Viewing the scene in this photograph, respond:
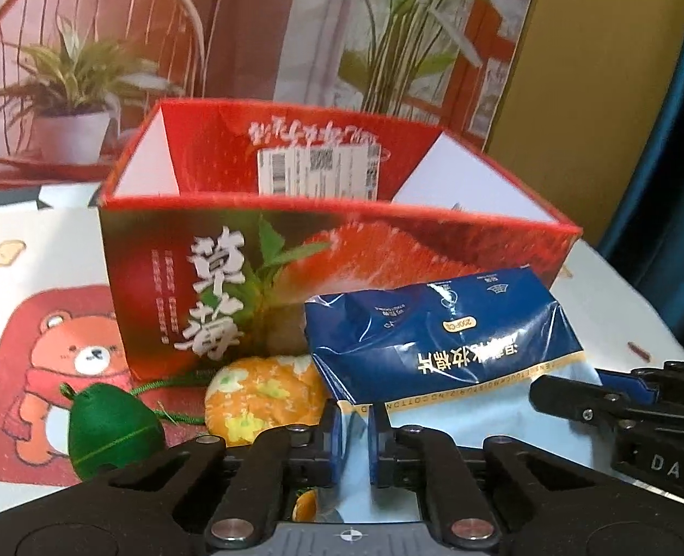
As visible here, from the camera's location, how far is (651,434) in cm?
11.1

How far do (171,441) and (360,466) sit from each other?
130mm

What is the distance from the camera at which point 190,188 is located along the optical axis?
1.261 ft

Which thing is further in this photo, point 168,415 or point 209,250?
point 168,415

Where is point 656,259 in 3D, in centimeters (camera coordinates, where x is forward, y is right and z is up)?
(49.1, 48.4, 4.0)

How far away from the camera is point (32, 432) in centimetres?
18.1

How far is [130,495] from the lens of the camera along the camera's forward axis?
61mm

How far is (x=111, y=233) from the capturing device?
171 millimetres

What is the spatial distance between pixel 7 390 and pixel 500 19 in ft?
2.600

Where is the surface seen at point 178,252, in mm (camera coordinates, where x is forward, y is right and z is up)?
(188, -80, 13)

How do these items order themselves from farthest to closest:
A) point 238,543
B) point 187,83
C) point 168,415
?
point 187,83
point 168,415
point 238,543

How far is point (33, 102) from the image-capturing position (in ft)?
1.490

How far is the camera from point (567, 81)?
22.80 inches

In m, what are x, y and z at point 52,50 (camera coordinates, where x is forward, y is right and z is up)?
(0.419, -0.430, 0.350)

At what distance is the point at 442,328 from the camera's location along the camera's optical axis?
0.600 feet

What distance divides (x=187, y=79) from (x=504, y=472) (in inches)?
24.44

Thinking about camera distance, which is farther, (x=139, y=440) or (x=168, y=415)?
(x=168, y=415)

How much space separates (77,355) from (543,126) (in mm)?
756

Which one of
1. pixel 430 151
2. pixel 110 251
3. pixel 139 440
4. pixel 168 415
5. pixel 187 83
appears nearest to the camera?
pixel 139 440

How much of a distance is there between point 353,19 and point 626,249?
0.612 meters

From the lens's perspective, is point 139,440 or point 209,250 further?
point 209,250

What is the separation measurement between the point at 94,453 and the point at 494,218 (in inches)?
9.55

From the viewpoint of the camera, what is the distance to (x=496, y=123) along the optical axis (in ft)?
2.211
